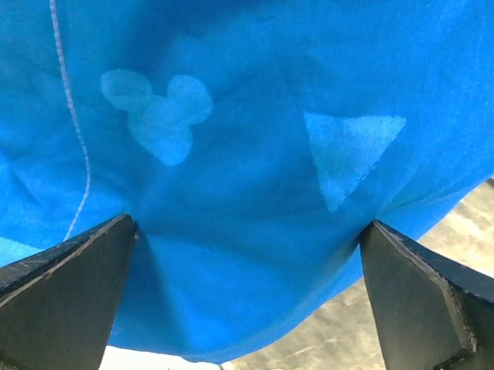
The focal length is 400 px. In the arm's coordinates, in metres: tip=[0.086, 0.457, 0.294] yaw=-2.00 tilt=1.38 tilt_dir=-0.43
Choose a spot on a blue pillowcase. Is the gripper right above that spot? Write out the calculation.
Blue pillowcase: pixel (230, 89)
Going straight down, the gripper lands at: (243, 226)
Offset right in the picture ≈ -0.002 m
Offset up in the picture ≈ 0.023 m
Picture right, in the arm's axes = (cos(yaw), sin(yaw)) = (cos(-2.00), sin(-2.00)) = (-0.416, -0.909)
Picture up, in the arm's axes = (-sin(yaw), cos(yaw)) = (0.909, -0.416)
Move = offset right × picture right + offset up × picture up = -0.002 × (-0.416, -0.909) + 0.023 × (0.909, -0.416) = (0.022, -0.008) m
Target = tip + move = (0.086, 0.457) + (0.022, -0.008) = (0.108, 0.449) m
Distance to move = √(0.022² + (-0.008)²) = 0.023 m
Lined up (within 0.02 m)? 0.023 ≥ 0.02, so no
